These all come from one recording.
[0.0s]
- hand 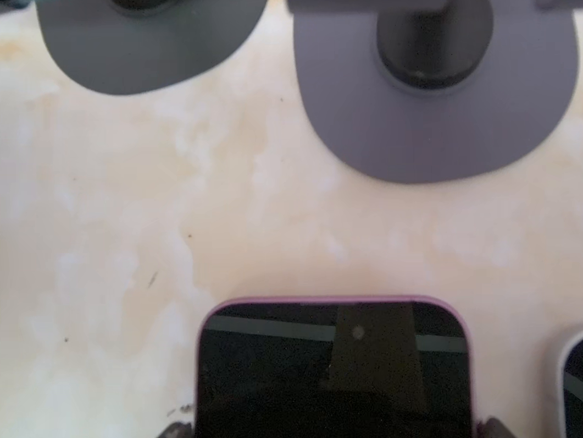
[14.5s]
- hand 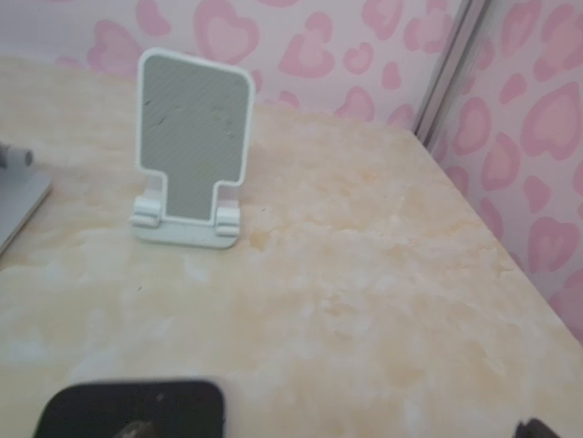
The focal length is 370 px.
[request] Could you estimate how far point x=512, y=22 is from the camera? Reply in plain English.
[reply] The estimated depth of point x=512, y=22 from the camera is 42.2 centimetres.
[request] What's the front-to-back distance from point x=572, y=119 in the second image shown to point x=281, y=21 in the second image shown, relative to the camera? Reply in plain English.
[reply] The depth of point x=281, y=21 in the second image shown exceeds that of point x=572, y=119 in the second image shown by 11.0 centimetres.
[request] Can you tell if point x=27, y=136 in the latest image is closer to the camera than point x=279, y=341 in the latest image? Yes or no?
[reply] no
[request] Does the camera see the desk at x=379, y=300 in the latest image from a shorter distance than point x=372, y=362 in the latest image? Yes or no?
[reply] no
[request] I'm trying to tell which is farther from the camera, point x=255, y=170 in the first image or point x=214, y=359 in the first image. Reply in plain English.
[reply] Of point x=255, y=170 in the first image and point x=214, y=359 in the first image, the one with the larger depth is point x=255, y=170 in the first image.
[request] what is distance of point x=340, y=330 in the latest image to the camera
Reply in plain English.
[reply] Judging by eye, point x=340, y=330 in the latest image is 22.7 centimetres from the camera.
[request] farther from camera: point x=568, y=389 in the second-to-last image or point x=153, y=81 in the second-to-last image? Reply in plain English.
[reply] Measured from the camera, the farther of point x=568, y=389 in the second-to-last image and point x=153, y=81 in the second-to-last image is point x=153, y=81 in the second-to-last image.
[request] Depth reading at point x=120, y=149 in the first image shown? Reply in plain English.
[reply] Point x=120, y=149 in the first image shown has a depth from the camera of 12.5 centimetres.
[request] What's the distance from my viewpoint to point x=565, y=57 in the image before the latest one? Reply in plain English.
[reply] Point x=565, y=57 in the image before the latest one appears at a camera distance of 10.0 centimetres.
